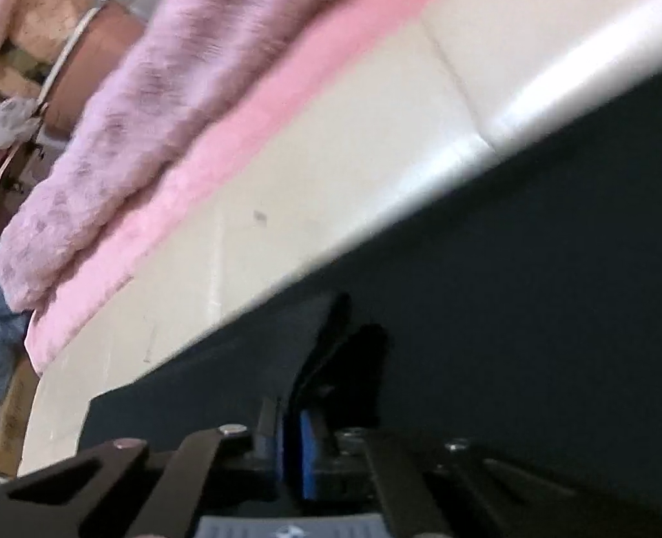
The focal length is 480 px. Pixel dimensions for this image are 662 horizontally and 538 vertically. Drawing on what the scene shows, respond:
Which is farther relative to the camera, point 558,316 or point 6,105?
point 6,105

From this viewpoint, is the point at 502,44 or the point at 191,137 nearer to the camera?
the point at 502,44

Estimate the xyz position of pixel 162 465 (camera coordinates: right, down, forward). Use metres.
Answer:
(-0.030, 0.036, 0.078)

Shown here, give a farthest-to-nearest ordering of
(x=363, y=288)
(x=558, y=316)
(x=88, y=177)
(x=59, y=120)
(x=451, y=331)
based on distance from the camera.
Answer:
(x=59, y=120)
(x=88, y=177)
(x=363, y=288)
(x=451, y=331)
(x=558, y=316)

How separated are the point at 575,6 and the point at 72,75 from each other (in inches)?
80.14

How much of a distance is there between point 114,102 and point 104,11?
173.5cm

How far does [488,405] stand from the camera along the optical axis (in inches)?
5.36

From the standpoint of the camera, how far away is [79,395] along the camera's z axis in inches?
18.07

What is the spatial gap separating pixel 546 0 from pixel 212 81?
306mm

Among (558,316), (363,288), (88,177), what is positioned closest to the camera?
(558,316)

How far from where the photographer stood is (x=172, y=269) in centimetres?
41.1

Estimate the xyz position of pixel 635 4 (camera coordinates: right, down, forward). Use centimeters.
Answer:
(12.8, -11.0, 14.6)

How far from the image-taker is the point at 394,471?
78 mm

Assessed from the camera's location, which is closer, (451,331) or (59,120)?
(451,331)

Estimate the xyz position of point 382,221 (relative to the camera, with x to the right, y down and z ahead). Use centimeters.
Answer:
(2.4, -2.2, 22.0)

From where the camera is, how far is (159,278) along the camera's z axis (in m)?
0.425

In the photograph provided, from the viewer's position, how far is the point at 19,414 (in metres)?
1.189

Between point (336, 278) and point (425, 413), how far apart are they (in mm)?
82

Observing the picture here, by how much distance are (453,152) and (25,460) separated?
69.3cm

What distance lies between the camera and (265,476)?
0.087 meters

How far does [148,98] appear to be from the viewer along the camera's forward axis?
1.409 ft

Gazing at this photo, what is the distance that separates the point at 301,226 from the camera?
294 millimetres

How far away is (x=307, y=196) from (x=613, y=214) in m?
0.199
